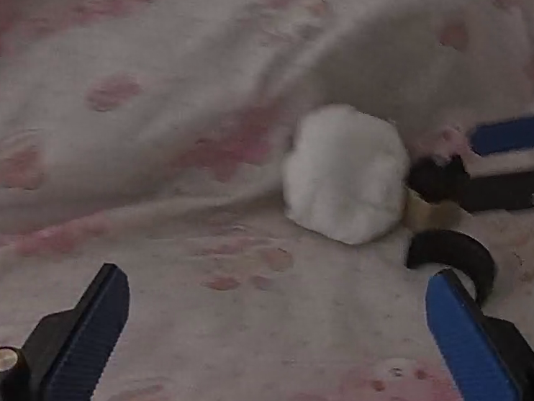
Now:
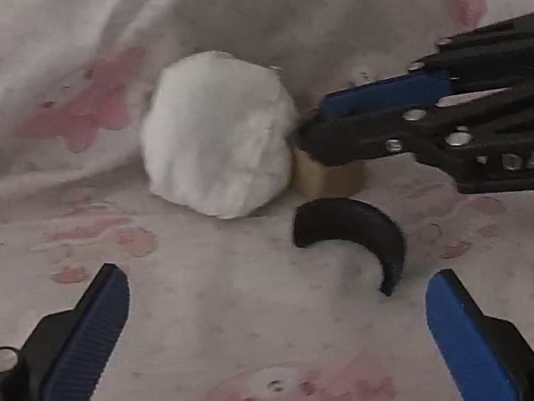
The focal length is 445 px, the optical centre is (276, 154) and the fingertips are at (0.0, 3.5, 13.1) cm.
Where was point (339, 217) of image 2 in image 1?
[445, 244]
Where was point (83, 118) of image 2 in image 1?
[229, 153]
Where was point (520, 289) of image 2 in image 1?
out of view
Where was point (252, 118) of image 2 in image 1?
[377, 162]
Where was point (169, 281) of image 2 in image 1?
[307, 291]
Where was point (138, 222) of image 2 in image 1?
[276, 243]
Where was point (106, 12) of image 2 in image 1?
[259, 66]
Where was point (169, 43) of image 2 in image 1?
[308, 96]
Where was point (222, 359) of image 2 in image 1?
[353, 351]
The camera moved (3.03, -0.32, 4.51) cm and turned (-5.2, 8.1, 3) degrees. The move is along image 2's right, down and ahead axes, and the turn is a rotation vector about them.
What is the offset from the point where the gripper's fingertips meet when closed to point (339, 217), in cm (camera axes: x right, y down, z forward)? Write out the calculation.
In image 1: (445, 244)
Lens distortion: too large to triangulate
Depth ≈ 18.1 cm
Right of the camera = (x − centre x) × depth / focal length = (339 − 276) × 18.1 / 445 = 2.6 cm
Down from the camera = (y − centre y) × depth / focal length = (217 − 154) × 18.1 / 445 = 2.6 cm
From the fingertips = (right, down, depth) − fingertips = (2.6, 2.6, 18.1) − (0.0, 3.5, 13.1) = (2.6, -0.9, 5.0) cm
Between the fingers? no
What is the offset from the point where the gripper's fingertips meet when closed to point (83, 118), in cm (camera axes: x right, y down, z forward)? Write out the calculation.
In image 1: (229, 153)
Lens distortion: too large to triangulate
Depth ≈ 18.9 cm
Right of the camera ≈ -8.8 cm
Down from the camera ≈ -1.7 cm
From the fingertips = (right, down, depth) − fingertips = (-8.8, -1.7, 18.9) − (0.0, 3.5, 13.1) = (-8.8, -5.2, 5.8) cm
Between the fingers? no
